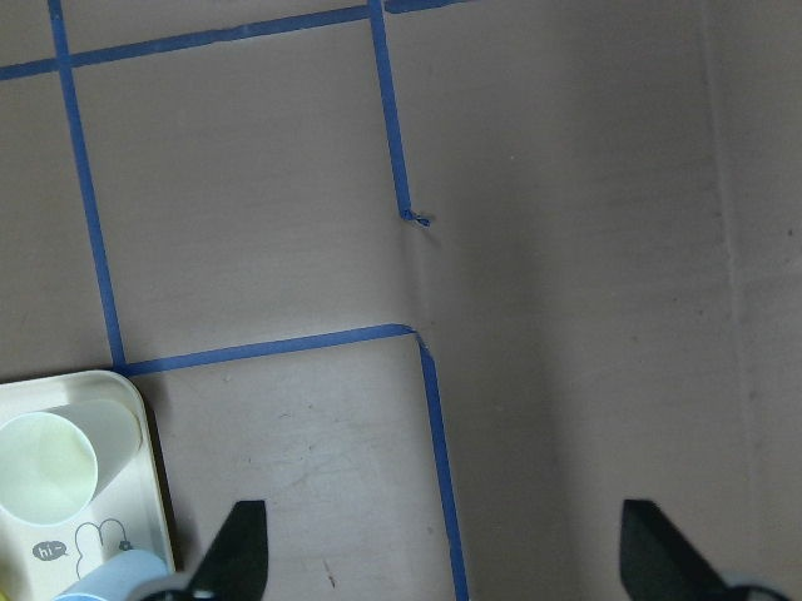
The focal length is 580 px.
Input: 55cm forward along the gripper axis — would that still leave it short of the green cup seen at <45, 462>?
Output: no
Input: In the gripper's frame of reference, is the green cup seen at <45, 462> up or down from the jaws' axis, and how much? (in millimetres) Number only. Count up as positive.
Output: -97
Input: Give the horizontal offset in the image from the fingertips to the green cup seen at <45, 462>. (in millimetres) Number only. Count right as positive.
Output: -290
